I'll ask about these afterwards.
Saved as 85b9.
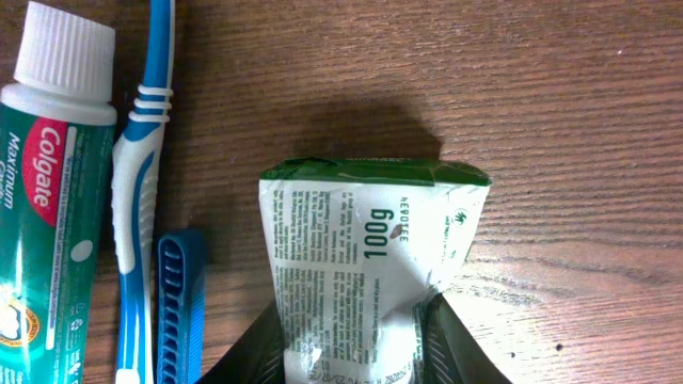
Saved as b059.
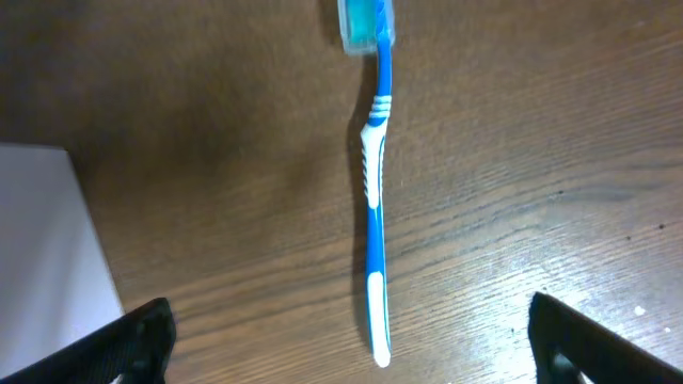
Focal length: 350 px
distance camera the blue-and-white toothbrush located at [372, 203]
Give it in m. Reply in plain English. The scene depth at the blue-and-white toothbrush located at [372, 203] is 0.166 metres.
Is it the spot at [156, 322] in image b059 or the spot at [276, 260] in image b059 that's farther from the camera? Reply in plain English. Looking at the spot at [156, 322] in image b059 and the spot at [276, 260] in image b059, the one further back is the spot at [276, 260] in image b059.
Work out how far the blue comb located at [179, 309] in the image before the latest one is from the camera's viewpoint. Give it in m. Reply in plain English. Relative to the camera, the blue comb located at [179, 309] in the image before the latest one sits at a depth of 0.098 metres.
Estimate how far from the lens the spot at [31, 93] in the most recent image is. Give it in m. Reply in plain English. The distance from the camera to the spot at [31, 93] in the most recent image is 0.167 metres.
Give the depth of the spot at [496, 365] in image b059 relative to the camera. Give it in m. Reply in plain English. In camera coordinates, the spot at [496, 365] in image b059 has a depth of 0.181 metres.
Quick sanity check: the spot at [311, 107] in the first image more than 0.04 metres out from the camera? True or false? True
